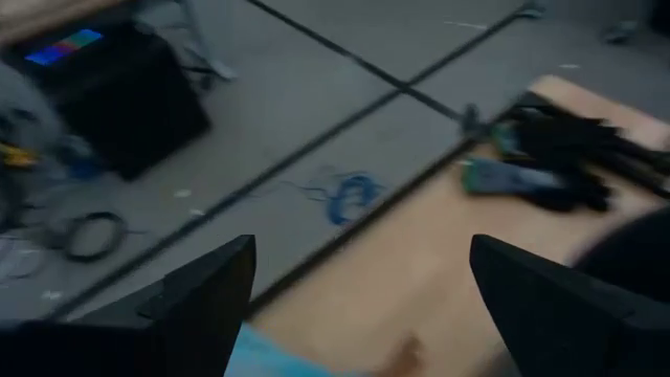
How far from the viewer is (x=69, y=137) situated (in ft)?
6.971

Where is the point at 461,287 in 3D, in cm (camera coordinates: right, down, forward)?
(18.9, 14.6, 51.4)

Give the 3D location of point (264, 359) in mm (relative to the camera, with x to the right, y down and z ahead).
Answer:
(-79, 182, 365)

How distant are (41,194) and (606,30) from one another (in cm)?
383.9

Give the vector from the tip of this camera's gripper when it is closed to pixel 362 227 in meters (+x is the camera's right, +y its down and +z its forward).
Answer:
(0.034, 0.044, 0.479)

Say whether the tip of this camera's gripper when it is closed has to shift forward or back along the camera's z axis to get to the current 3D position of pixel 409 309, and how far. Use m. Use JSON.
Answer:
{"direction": "forward", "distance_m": 0.392}

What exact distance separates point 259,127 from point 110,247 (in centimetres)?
104.5

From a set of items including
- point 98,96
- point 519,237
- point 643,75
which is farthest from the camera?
point 643,75

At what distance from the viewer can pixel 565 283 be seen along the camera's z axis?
0.236ft

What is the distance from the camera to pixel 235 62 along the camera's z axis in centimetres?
260.1

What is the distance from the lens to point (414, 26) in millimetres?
2678

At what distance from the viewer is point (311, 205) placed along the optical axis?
1.737 meters

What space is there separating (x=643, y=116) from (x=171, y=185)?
1.987m

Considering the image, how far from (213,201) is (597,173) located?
1657 mm

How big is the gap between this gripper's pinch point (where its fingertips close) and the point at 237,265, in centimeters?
4.2

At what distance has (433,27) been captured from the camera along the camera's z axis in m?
2.640

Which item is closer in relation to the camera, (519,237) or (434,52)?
(519,237)

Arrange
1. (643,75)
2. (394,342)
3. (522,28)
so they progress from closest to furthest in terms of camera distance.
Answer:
1. (394,342)
2. (643,75)
3. (522,28)

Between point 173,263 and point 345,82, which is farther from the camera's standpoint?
point 345,82

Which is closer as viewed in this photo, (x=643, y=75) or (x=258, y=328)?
(x=258, y=328)

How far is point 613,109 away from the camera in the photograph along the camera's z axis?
0.698m

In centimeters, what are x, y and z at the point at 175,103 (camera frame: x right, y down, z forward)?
(-89.7, -49.0, 186.7)

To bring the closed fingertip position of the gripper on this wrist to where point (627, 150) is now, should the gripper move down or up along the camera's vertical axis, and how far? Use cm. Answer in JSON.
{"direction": "up", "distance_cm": 9.4}

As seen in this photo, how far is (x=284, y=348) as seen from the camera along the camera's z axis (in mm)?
487

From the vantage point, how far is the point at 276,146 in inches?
79.51

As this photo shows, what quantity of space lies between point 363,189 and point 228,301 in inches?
66.57

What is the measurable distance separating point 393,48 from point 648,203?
2236 millimetres
